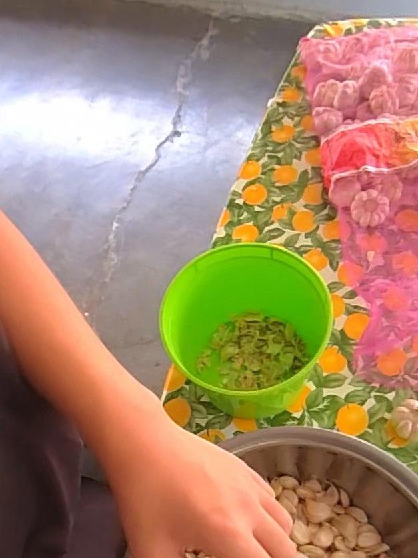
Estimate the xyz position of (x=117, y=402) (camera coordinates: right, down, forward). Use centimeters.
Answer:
(-6.1, 8.4, 30.0)

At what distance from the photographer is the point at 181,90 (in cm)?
220.2

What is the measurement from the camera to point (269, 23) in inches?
91.31

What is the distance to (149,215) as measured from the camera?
1.852m

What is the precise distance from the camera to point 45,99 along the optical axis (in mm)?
2406

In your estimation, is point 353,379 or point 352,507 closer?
point 352,507

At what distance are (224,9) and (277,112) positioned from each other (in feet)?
5.852

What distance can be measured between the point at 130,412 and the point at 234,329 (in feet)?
1.366

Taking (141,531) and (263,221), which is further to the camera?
(263,221)

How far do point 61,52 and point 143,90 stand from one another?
0.457m

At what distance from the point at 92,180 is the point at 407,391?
5.232ft

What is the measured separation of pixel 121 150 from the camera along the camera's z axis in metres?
2.121

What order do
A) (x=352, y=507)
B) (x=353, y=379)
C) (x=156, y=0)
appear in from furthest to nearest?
(x=156, y=0), (x=353, y=379), (x=352, y=507)

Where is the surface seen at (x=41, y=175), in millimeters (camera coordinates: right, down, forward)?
(-645, -375, 1963)

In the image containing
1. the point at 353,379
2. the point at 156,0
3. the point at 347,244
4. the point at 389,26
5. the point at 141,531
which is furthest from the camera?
the point at 156,0

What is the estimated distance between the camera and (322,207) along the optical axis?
0.845 metres

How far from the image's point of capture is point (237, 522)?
0.264 meters

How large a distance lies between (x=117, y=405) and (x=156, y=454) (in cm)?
4.2

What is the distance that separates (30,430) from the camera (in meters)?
0.335

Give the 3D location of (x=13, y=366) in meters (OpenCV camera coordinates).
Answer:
(-0.142, 0.067, 0.339)

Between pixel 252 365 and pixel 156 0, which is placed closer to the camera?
pixel 252 365

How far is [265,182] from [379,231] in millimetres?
236

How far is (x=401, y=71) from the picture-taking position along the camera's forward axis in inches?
36.31
